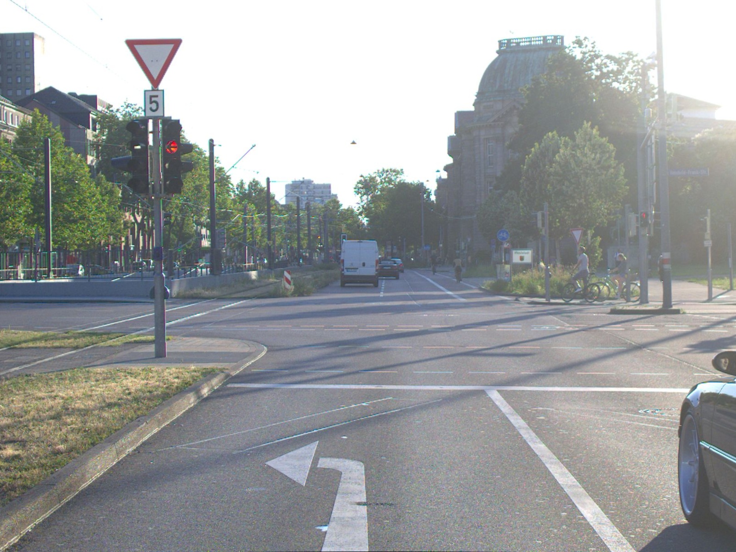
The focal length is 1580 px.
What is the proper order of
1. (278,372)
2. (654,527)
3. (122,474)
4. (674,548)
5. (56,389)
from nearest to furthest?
(674,548) → (654,527) → (122,474) → (56,389) → (278,372)

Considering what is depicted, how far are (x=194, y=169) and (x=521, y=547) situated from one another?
1529cm

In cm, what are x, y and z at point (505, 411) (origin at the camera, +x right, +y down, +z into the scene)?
(135, 132, 1541)

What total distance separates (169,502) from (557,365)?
12.9 m

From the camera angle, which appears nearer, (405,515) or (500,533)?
(500,533)

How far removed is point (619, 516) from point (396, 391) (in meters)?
8.66

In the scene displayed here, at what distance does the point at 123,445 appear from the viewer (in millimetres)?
11427

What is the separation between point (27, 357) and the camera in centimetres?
2445

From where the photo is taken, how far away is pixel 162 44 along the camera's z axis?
903 inches

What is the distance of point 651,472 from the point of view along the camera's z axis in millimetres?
11052

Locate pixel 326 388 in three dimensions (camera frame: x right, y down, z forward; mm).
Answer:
(-468, 1274, 18014)

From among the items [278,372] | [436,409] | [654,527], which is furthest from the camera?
[278,372]

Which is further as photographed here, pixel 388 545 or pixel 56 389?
pixel 56 389

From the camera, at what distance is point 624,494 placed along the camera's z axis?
10006 mm

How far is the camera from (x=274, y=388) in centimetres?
1798

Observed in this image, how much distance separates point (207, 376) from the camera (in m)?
18.0

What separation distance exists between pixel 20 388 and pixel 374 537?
10559 millimetres

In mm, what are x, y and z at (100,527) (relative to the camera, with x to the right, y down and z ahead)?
(-1464, 1370, 8633)

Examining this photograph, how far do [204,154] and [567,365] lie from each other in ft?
20.0

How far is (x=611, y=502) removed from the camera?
9.64 m

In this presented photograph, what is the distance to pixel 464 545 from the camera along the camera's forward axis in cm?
819

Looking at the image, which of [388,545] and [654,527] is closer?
[388,545]

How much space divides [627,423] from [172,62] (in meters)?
11.0
